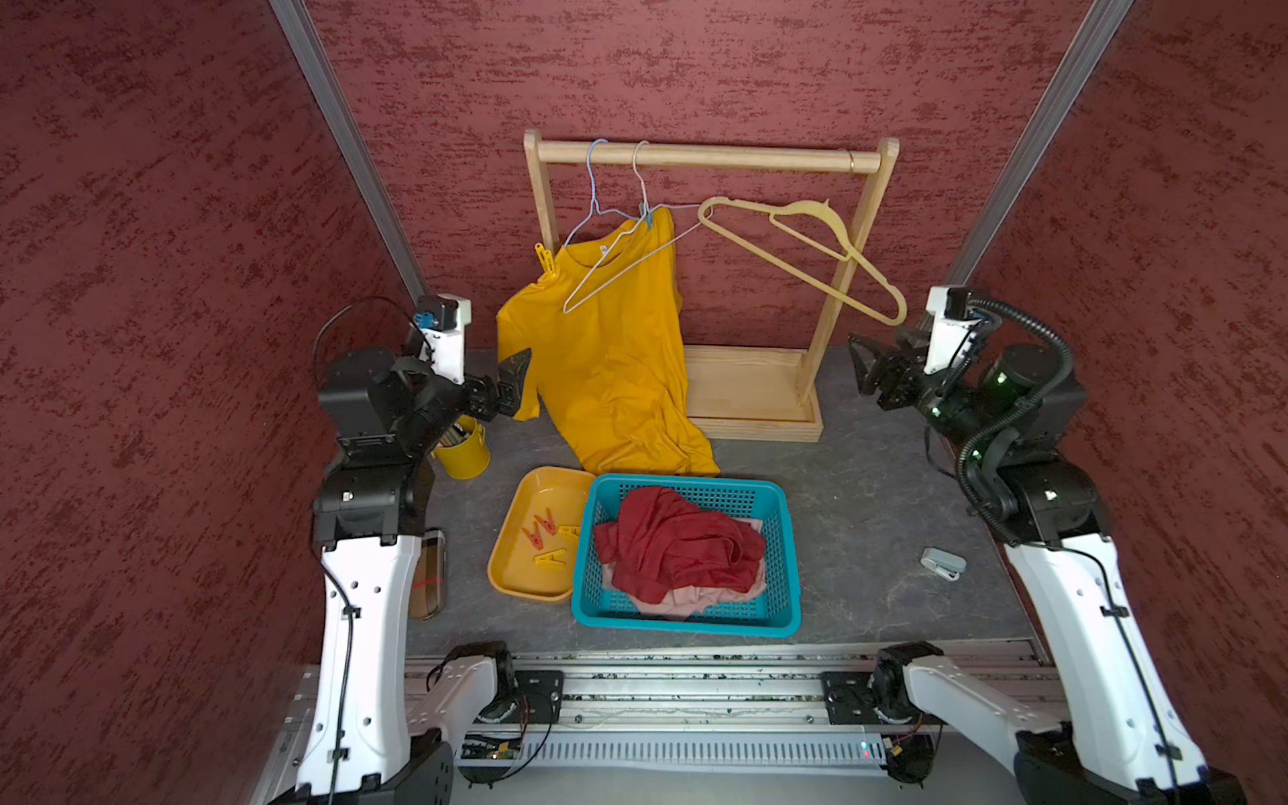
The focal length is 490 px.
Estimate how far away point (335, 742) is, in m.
0.359
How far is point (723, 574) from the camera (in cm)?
80.8
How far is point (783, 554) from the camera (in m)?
0.813
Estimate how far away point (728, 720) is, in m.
0.743
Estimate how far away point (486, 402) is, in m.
0.546
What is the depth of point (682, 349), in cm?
102.3
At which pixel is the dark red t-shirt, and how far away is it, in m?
(659, 547), 0.765 m
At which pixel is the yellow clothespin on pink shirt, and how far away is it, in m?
(549, 557), 0.885 m
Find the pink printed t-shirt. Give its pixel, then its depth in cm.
(688, 602), 80.3 cm
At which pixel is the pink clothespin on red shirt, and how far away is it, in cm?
(549, 524), 92.4 cm
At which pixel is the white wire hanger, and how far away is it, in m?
(566, 310), 0.781 m
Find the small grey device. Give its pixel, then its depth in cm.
(936, 560), 87.6 cm
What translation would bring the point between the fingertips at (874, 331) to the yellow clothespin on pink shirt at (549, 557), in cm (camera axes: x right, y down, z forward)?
-47.1, 37.3, 27.5
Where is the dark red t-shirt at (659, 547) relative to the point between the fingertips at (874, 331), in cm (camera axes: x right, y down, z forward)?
-27.0, 31.8, 15.5
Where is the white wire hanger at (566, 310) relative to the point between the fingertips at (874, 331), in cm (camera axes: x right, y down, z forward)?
-42.0, -5.8, 17.1
